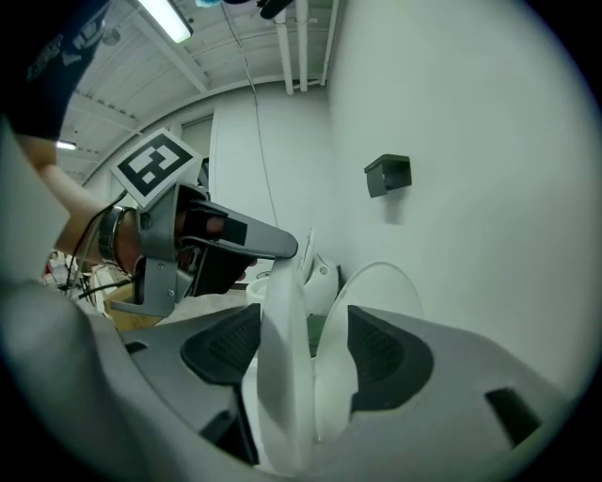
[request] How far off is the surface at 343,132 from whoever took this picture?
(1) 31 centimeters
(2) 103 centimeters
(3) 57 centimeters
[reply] (2) 103 centimeters
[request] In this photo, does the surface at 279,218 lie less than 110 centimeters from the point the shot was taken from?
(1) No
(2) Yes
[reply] (1) No
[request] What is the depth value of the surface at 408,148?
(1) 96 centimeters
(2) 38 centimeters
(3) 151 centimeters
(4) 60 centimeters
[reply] (2) 38 centimeters
